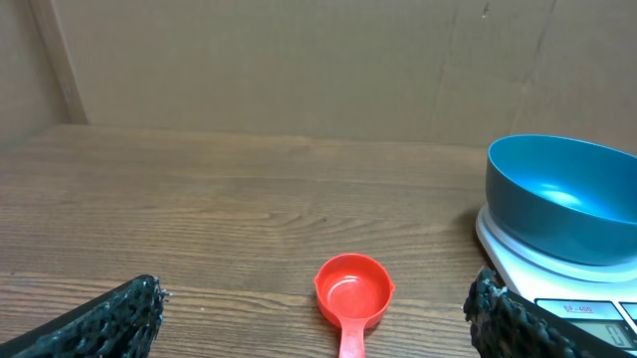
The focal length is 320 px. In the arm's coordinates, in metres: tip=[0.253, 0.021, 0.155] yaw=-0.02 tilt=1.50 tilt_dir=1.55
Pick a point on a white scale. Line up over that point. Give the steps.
White scale: at (587, 293)
Going straight down, the gripper lands: below the image
Gap right in the image ~ 0.239 m
Gap up in the image ~ 0.128 m
Image right, in the arm's axes = (cos(yaw), sin(yaw)) = (cos(-0.02), sin(-0.02)) = (1.000, -0.020)
Image up, in the arm's axes = (-sin(yaw), cos(yaw)) = (0.020, 1.000)
Move = gap right * image right + gap up * image up = 0.239 * (1.000, -0.020) + 0.128 * (0.020, 1.000) = (0.242, 0.123) m
Goal = tip + move = (0.253, 0.021) + (0.242, 0.123) = (0.495, 0.144) m
Distance to move = sqrt(0.242**2 + 0.123**2) = 0.271 m
Already lined up (within 0.02 m)? 0.271 >= 0.02, so no
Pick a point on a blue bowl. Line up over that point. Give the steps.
Blue bowl: at (560, 179)
Going straight down, the gripper lands: below the image
Gap right in the image ~ 0.286 m
Gap up in the image ~ 0.262 m
Image right, in the arm's axes = (cos(yaw), sin(yaw)) = (cos(-0.02), sin(-0.02)) = (1.000, -0.020)
Image up, in the arm's axes = (-sin(yaw), cos(yaw)) = (0.020, 1.000)
Move = gap right * image right + gap up * image up = 0.286 * (1.000, -0.020) + 0.262 * (0.020, 1.000) = (0.291, 0.256) m
Goal = tip + move = (0.253, 0.021) + (0.291, 0.256) = (0.544, 0.277) m
Distance to move = sqrt(0.291**2 + 0.256**2) = 0.388 m
Already lined up (within 0.02 m)? 0.388 >= 0.02, so no
